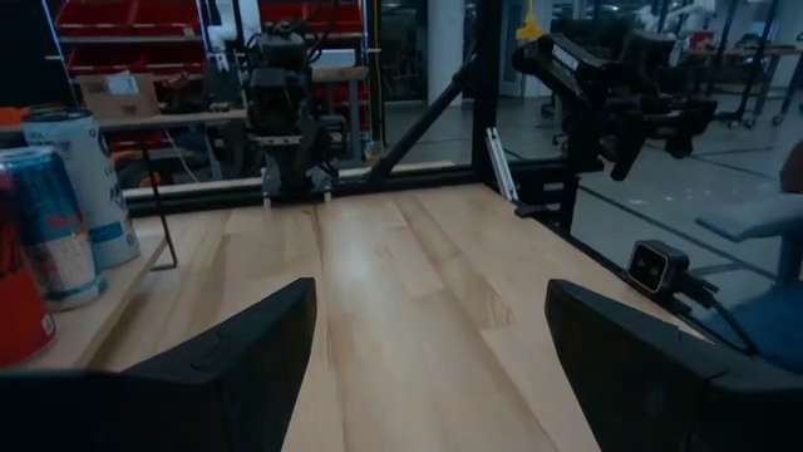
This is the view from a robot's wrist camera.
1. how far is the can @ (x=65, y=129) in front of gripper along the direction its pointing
27.6cm
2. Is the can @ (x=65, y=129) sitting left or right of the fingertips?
left
